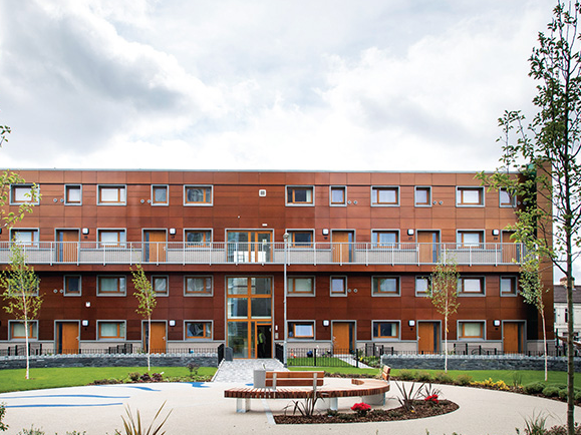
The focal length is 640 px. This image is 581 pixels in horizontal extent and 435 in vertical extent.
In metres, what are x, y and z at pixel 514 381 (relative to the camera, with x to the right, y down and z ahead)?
(7.03, 5.18, 20.44)

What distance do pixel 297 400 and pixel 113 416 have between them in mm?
4354

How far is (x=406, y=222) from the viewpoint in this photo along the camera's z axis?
3669 centimetres

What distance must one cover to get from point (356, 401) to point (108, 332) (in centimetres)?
2200

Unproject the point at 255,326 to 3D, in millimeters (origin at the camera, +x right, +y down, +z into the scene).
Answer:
(-1963, 6060, 35211)

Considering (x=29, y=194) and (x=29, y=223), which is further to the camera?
(x=29, y=223)

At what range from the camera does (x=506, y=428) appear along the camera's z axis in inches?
495

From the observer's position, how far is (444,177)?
3694 centimetres

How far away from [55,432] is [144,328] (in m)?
23.3

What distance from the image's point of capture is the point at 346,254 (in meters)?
35.5

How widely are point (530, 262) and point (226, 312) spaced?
26321 mm

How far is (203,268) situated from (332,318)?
7.70 metres

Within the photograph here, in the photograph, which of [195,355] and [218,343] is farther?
[218,343]

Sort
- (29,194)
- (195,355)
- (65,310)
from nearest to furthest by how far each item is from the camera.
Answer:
(29,194) → (195,355) → (65,310)

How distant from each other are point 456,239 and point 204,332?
15179 millimetres

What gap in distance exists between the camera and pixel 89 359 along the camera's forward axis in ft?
90.3

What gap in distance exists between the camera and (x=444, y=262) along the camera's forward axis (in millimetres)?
29641

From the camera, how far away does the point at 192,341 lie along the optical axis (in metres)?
34.7

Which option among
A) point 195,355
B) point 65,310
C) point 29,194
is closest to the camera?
point 29,194

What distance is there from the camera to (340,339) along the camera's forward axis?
35558 mm

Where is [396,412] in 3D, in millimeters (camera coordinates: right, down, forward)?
(2298, 4236, 13906)

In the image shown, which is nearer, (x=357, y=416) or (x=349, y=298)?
(x=357, y=416)

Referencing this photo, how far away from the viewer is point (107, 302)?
34.6 metres
